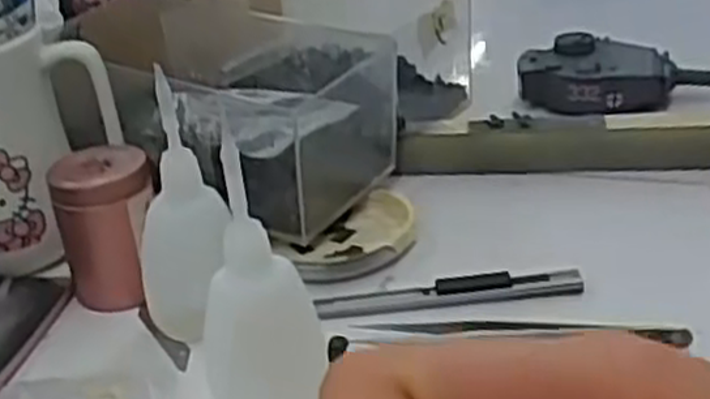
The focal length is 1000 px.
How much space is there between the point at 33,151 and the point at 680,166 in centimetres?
32.2

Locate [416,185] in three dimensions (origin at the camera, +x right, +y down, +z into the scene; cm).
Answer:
(3.3, -0.7, 53.1)

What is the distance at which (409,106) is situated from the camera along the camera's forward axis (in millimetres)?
627

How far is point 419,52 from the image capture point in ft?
1.960

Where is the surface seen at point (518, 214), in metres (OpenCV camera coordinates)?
(0.082, 0.007, 0.505)

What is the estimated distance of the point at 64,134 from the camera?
49.4 centimetres

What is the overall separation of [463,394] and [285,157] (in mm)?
338

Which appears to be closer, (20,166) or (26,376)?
(26,376)

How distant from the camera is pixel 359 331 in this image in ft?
1.373

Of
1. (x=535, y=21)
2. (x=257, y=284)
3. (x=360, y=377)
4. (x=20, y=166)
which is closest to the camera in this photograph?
(x=360, y=377)

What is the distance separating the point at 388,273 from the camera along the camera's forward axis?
1.488ft

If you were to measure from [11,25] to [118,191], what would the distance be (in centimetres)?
9.9

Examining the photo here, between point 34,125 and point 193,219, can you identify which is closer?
point 193,219

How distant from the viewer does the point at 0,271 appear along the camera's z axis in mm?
478

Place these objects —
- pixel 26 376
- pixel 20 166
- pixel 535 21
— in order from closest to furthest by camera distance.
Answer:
pixel 26 376
pixel 20 166
pixel 535 21

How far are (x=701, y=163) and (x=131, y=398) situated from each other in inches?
12.23

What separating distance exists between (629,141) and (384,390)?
1.331ft

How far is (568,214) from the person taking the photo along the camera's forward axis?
506 millimetres

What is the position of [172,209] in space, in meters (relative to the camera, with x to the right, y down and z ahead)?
(-0.073, 0.004, 0.399)

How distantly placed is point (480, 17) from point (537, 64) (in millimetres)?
488

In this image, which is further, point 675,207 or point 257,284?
point 675,207

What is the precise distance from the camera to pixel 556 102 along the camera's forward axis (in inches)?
23.06

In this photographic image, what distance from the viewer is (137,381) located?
388 mm
